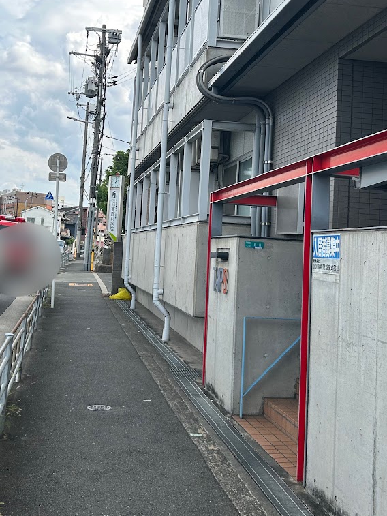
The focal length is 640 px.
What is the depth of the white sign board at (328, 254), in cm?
501.2
